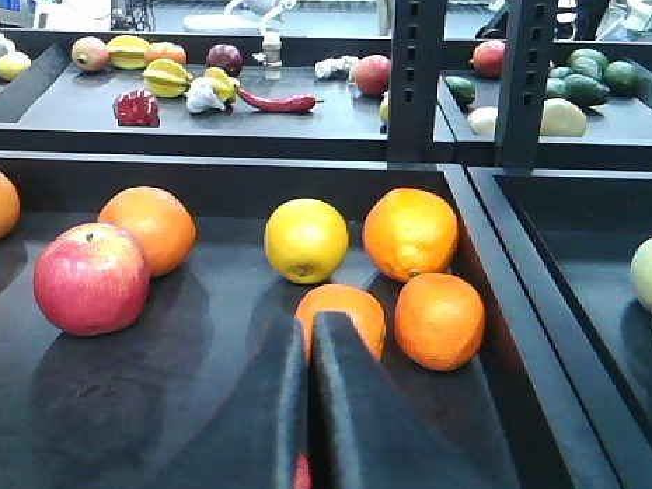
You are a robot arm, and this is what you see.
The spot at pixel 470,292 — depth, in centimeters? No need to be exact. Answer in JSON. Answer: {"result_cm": 56}
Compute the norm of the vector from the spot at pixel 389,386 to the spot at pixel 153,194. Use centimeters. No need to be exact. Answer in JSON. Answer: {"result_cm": 62}
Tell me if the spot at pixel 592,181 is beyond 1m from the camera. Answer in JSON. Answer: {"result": false}
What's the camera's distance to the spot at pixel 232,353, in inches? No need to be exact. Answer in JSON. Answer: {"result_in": 23}
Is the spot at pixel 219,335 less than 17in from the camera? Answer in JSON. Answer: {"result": false}
